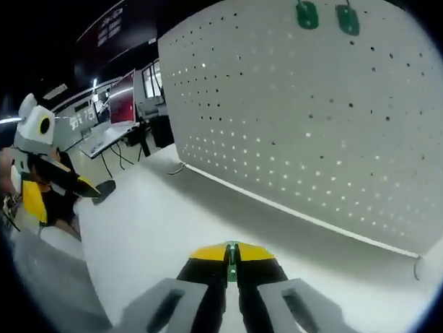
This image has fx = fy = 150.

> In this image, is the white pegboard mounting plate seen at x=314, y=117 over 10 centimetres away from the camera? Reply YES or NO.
YES
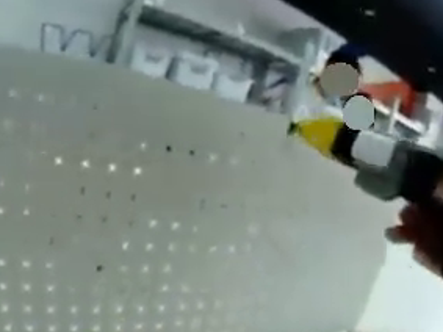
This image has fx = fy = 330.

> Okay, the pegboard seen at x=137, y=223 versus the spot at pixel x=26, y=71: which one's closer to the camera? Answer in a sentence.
The spot at pixel x=26, y=71 is nearer.
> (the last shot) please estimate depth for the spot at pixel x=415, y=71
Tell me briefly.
About 398.0 centimetres from the camera.
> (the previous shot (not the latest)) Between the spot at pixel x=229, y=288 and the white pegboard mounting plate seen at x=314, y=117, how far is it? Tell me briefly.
Approximately 25.1 centimetres.
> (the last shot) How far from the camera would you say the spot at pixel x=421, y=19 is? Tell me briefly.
283.4 centimetres.
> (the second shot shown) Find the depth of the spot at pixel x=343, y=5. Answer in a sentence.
That's 304.6 centimetres.
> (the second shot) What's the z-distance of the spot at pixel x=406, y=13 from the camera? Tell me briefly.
Close to 283.6 centimetres.
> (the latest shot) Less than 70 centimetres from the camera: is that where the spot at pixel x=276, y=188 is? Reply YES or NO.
YES
